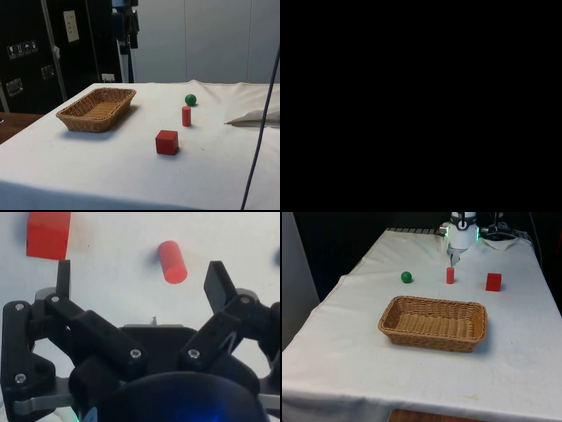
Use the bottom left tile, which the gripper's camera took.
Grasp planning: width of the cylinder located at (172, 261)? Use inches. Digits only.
1.1
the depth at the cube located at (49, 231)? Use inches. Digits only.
18.3
